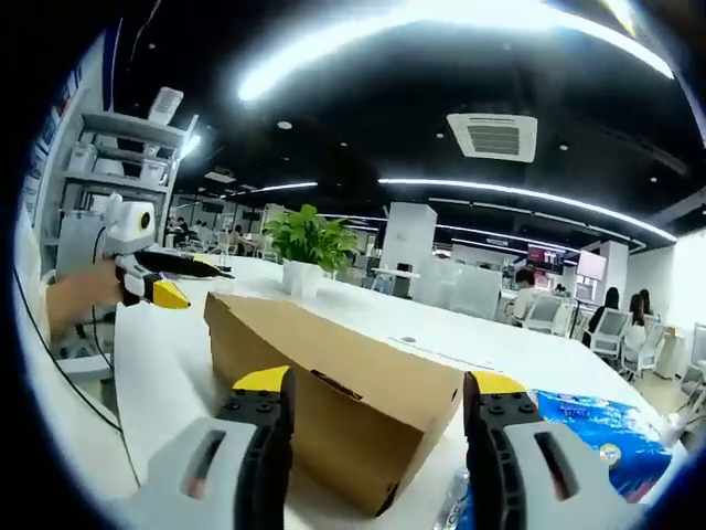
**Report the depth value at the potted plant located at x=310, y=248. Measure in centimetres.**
77.5 centimetres

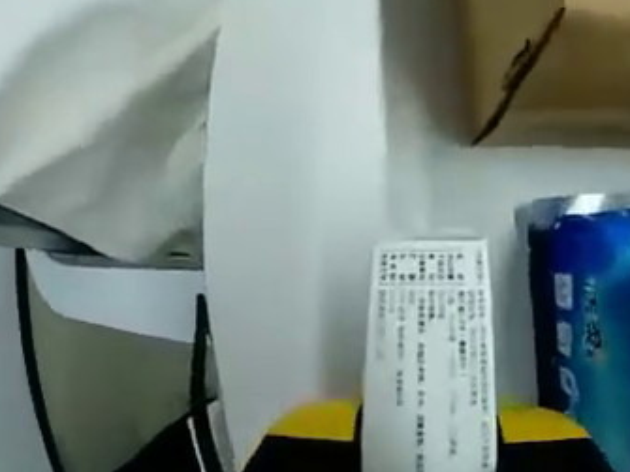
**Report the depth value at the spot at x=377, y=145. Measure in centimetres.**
15.4 centimetres

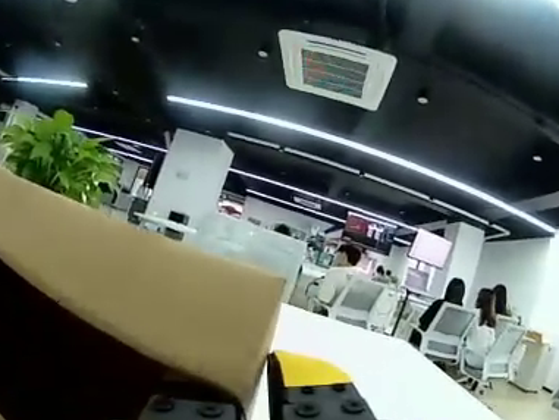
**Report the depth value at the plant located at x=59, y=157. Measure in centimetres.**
58.9 centimetres

